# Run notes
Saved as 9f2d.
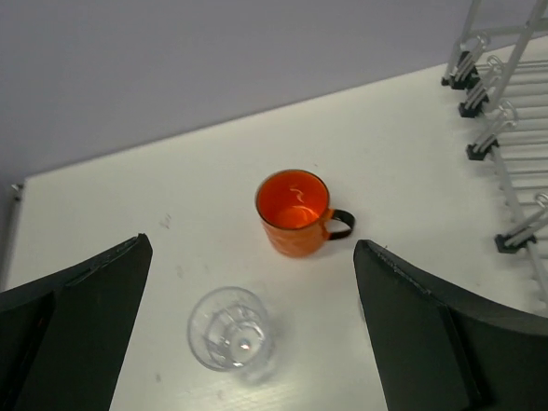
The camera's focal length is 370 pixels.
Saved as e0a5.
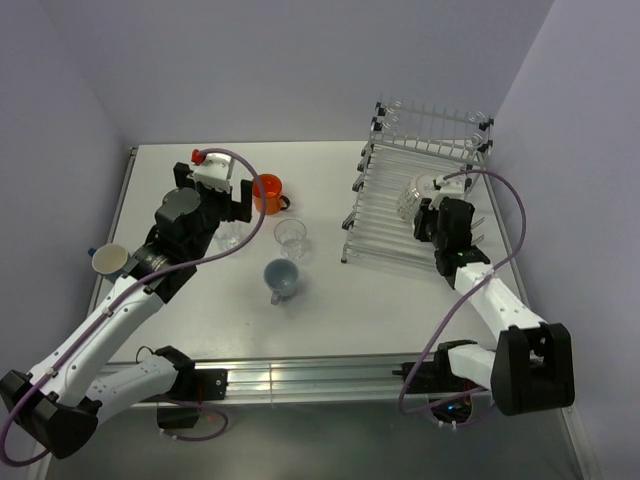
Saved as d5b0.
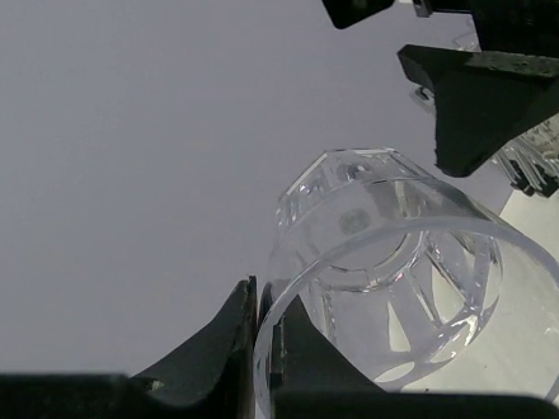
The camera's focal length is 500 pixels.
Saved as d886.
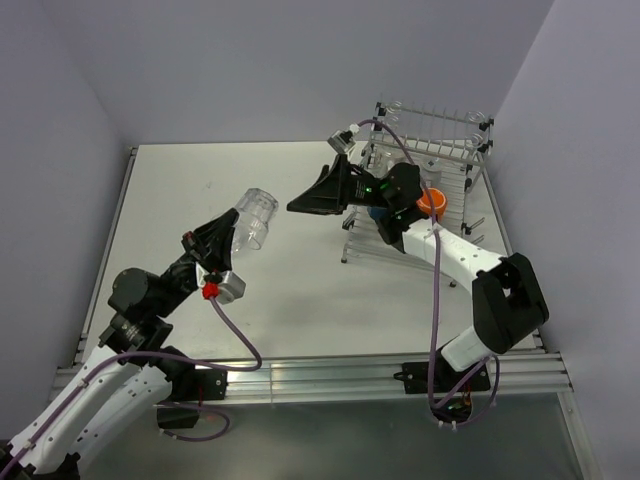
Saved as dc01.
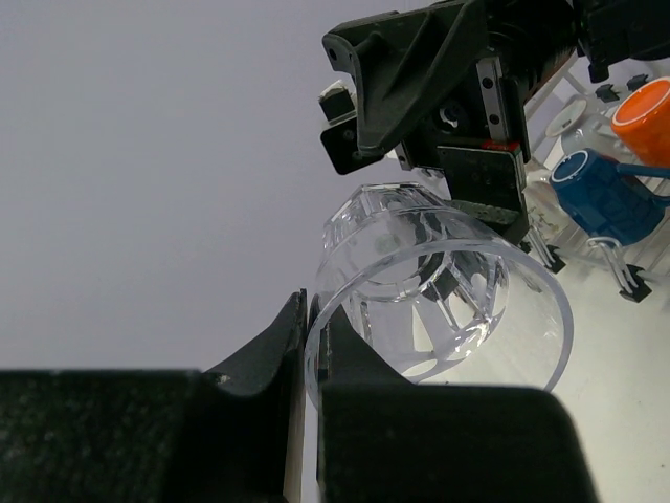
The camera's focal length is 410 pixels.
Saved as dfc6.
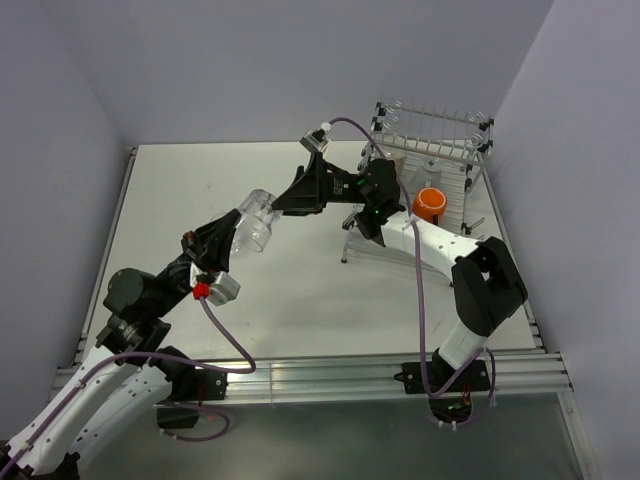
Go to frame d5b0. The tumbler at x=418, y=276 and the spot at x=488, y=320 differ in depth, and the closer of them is the spot at x=488, y=320.
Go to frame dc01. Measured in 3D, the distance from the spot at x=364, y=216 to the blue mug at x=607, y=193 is 43.0 centimeters.
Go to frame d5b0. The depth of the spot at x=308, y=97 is 71.0 centimeters.
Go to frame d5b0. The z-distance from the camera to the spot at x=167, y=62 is 66.4 centimeters.
